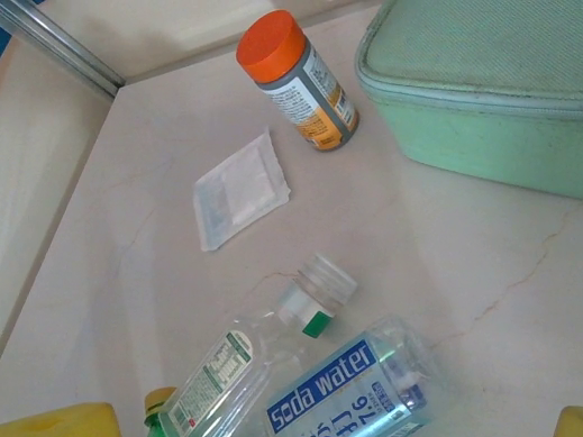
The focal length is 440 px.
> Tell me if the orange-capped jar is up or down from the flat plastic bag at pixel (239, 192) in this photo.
Up.
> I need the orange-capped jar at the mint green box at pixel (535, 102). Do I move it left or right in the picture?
Right.
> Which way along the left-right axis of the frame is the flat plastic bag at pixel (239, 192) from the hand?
Left.
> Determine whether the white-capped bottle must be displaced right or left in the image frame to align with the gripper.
Right.
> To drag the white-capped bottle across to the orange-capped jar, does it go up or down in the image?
Up.
